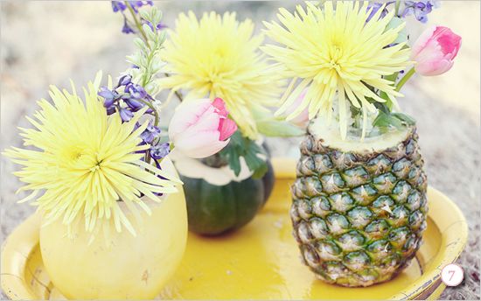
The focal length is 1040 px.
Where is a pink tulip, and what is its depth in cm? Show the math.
Location: (201, 128)
Edges: (170, 138), (228, 118)
Apparent size = √((228 - 170)² + (138 - 118)²) = 61 px
Actual size ≈ 5.7 cm
Depth = focal length × actual size / apparent size = 1040 × 5.7 / 61 = 97.2 cm
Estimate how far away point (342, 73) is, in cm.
96.9
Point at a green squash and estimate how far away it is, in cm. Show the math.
Location: (222, 199)
Edges: (186, 201), (269, 194)
Apparent size = √((269 - 186)² + (201 - 194)²) = 83 px
Actual size ≈ 9.3 cm
Depth = focal length × actual size / apparent size = 1040 × 9.3 / 83 = 116.5 cm
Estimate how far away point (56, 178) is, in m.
0.94
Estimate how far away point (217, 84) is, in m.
1.10
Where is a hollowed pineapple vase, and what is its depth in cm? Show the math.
Location: (359, 205)
Edges: (352, 285), (365, 138)
Apparent size = √((365 - 352)² + (285 - 138)²) = 148 px
Actual size ≈ 14.5 cm
Depth = focal length × actual size / apparent size = 1040 × 14.5 / 148 = 101.9 cm
